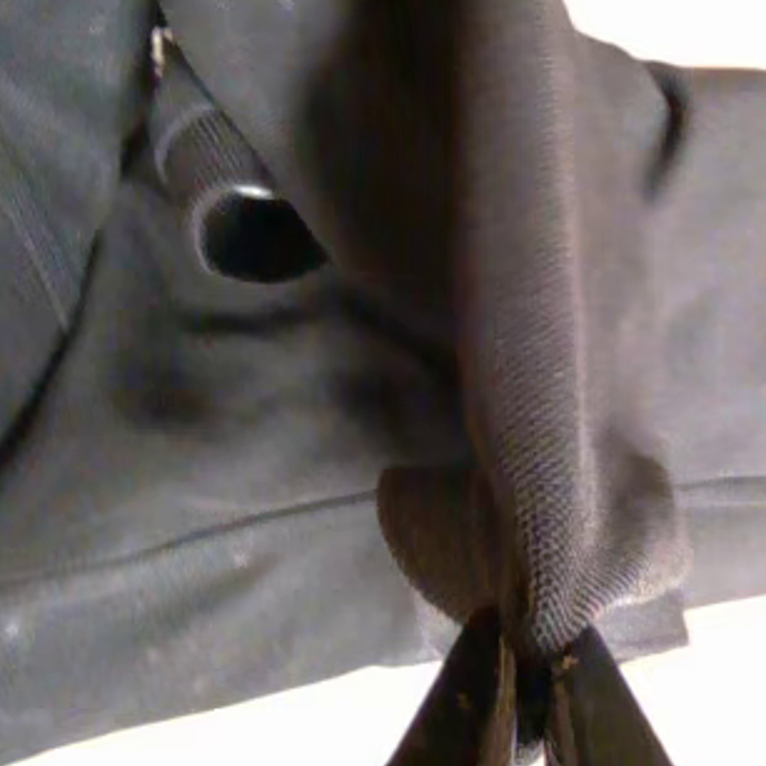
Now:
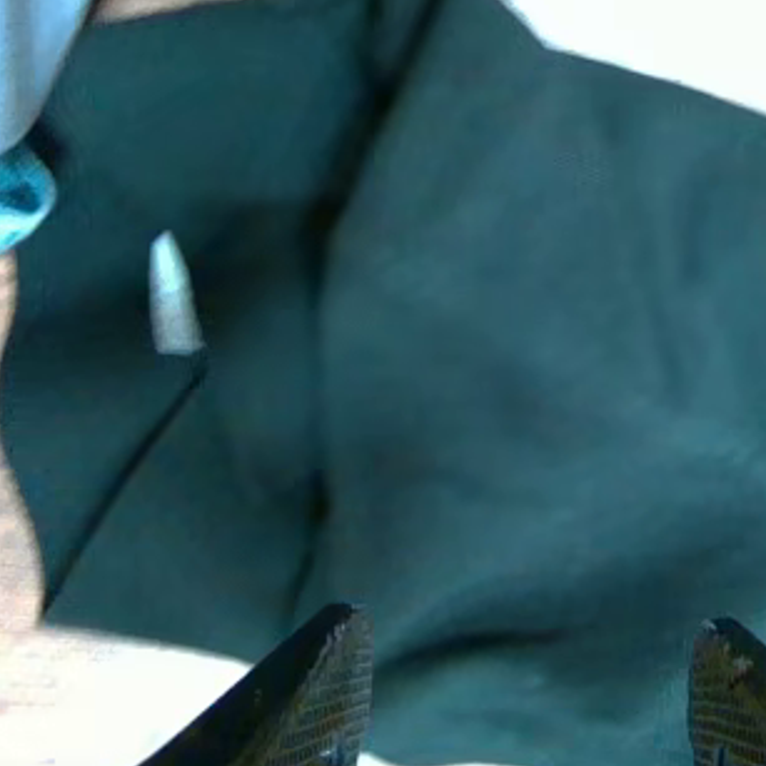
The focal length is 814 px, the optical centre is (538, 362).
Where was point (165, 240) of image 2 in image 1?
out of view
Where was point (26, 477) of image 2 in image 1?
out of view
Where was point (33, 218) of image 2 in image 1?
out of view
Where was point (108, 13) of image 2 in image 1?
out of view
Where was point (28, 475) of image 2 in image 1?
out of view
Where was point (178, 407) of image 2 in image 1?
out of view
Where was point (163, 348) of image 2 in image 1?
out of view
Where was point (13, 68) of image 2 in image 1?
out of view
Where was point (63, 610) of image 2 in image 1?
out of view
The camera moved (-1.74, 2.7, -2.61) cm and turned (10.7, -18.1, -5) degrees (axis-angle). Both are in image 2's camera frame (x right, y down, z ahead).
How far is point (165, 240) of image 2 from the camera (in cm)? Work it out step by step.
Same point in image 1: out of view, so can't triangulate
Depth by eye ≈ 20.5 cm
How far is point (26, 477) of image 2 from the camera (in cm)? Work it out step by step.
Same point in image 1: out of view, so can't triangulate
Depth by eye ≈ 21.2 cm
